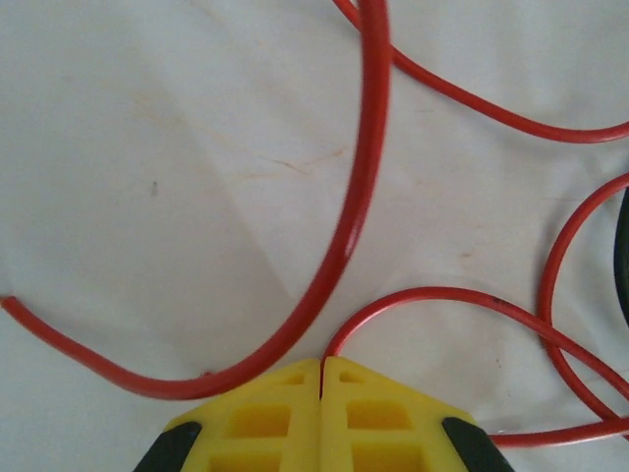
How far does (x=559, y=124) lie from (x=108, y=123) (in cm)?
11.9

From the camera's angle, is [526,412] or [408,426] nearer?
[408,426]

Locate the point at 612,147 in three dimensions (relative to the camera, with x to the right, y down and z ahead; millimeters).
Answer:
(82, -24, 105)

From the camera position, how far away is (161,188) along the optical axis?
9.7 centimetres

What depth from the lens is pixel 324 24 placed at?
0.10 meters

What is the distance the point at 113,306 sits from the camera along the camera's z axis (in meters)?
0.09

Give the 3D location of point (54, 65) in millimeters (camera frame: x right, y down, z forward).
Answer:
(-66, -43, 97)

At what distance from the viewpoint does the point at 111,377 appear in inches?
3.58

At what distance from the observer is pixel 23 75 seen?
9.6cm

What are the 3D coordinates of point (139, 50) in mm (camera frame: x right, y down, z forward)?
(-45, -48, 99)

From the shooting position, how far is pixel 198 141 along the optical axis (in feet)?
0.32

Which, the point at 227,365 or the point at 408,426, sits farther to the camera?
the point at 227,365

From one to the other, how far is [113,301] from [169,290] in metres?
0.01

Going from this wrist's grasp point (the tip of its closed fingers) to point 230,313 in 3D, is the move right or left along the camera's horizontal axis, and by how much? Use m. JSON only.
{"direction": "left", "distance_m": 0.022}

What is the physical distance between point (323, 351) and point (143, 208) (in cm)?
5.7

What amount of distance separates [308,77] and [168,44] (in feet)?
0.12

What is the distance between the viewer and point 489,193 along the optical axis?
0.334 ft

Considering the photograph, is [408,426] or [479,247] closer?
[408,426]

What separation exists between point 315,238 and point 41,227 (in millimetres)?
68

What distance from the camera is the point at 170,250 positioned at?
0.10 metres

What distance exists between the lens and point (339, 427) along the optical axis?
0.204ft

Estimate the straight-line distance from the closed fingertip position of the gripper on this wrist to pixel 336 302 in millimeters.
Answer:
19

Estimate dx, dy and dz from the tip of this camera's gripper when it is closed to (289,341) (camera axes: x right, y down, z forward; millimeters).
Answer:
(-8, -9, 0)

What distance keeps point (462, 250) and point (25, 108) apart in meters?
0.12
